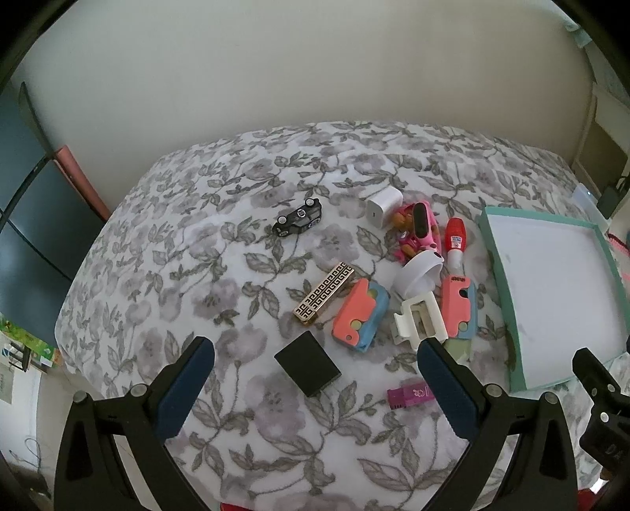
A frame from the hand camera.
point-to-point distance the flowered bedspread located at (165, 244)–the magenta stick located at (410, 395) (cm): 43.8
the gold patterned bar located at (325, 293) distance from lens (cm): 25.5
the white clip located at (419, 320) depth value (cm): 21.0
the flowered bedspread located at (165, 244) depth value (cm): 38.1
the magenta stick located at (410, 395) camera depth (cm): 18.6
